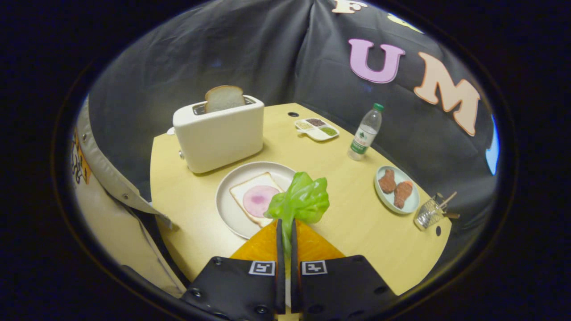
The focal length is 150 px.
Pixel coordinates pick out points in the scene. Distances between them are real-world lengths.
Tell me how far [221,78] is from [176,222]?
697 mm

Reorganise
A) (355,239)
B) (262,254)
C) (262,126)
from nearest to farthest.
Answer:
1. (262,254)
2. (355,239)
3. (262,126)

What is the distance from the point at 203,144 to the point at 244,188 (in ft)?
0.420

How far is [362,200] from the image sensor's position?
0.313 m

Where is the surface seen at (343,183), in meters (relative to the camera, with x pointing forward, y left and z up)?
(0.348, -0.135, -0.048)

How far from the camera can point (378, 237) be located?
23.9cm

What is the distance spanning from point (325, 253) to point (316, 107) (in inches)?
30.49

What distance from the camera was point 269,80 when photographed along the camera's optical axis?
2.147 feet

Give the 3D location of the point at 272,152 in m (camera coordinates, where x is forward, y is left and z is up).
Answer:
(0.396, 0.046, 0.043)

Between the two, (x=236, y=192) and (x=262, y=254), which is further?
(x=236, y=192)

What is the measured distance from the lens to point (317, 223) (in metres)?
0.263

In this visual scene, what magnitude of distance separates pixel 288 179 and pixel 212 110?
0.759 ft

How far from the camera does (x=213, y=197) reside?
0.872 ft

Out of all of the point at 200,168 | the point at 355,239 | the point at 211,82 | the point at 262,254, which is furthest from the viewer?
the point at 211,82

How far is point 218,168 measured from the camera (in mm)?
324

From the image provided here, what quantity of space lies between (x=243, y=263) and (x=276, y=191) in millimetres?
207

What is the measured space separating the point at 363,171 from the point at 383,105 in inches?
13.22

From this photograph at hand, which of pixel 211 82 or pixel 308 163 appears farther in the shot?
pixel 211 82

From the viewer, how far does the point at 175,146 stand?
354 millimetres

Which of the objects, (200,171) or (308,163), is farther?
(308,163)

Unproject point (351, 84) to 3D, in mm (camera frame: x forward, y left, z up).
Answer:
(503, -274, 412)

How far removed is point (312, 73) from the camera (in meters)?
0.612

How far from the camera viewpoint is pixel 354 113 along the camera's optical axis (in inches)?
22.42
